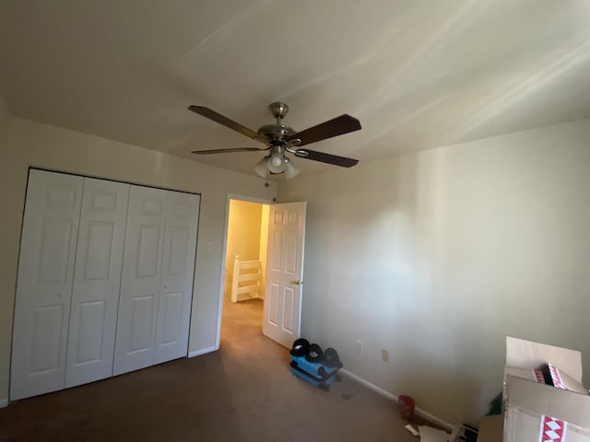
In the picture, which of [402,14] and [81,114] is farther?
[81,114]

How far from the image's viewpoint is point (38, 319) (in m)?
2.22

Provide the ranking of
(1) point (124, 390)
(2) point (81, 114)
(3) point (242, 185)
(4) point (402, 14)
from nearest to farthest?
(4) point (402, 14) < (2) point (81, 114) < (1) point (124, 390) < (3) point (242, 185)

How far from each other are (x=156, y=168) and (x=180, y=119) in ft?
3.54

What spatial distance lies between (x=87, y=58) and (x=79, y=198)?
1585 mm

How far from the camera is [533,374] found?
1.25 metres

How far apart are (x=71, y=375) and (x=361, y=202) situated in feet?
11.2

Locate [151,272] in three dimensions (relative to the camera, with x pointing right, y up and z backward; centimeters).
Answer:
(-164, -59, -281)

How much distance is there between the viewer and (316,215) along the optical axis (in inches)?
131

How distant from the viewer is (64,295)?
7.63ft

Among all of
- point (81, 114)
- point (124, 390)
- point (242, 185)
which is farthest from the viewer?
point (242, 185)

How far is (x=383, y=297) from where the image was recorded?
2.58 meters

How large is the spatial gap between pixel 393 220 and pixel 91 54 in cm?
261

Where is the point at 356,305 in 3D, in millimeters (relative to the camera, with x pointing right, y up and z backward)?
(702, -966, -2812)

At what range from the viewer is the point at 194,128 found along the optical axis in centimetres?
213

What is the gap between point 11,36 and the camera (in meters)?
1.19

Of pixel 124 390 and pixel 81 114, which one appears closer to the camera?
pixel 81 114

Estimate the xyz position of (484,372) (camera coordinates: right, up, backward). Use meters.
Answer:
(1.49, -1.19, -1.93)

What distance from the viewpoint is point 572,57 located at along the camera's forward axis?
117cm

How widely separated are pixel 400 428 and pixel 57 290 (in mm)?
3305

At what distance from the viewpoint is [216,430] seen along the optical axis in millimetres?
1942

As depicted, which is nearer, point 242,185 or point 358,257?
point 358,257

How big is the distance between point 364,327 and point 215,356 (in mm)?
1905
